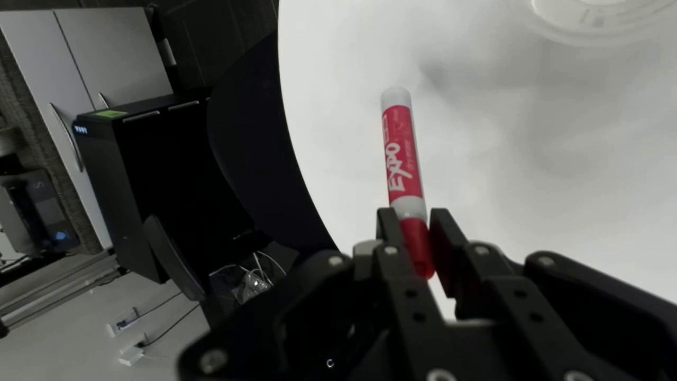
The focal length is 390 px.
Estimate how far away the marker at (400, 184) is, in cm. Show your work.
Physical size ≈ 1.6 cm
Endpoints: (387, 186), (421, 181)
Size in pixels = sqrt((421 - 387)^2 + (186 - 181)^2) = 34 px
Distance = focal length * physical size / size in pixels = 390 * 1.6 / 34 = 18.4 cm
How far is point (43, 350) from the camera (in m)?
1.335
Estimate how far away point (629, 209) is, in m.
0.273
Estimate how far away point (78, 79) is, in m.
1.199
